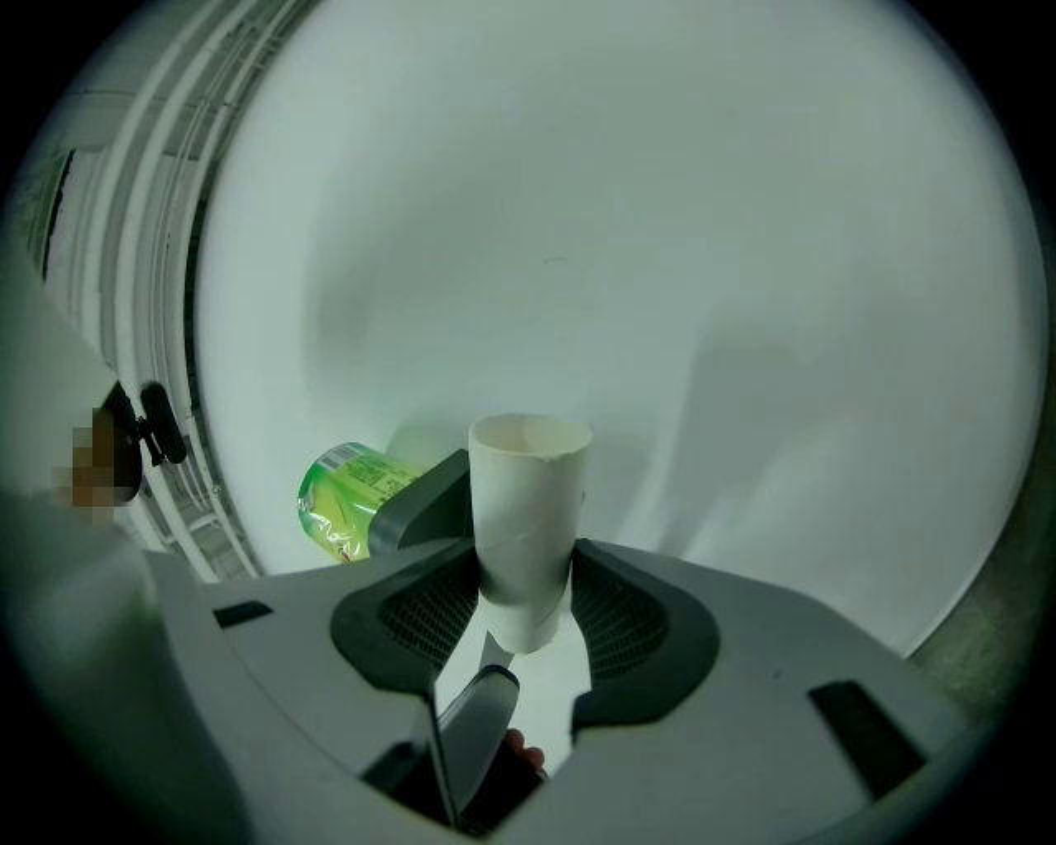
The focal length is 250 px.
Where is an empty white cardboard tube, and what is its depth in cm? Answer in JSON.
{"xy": [525, 519], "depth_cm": 7.1}
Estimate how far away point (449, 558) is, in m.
0.075
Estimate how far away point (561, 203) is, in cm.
11.4
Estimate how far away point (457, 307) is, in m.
0.152
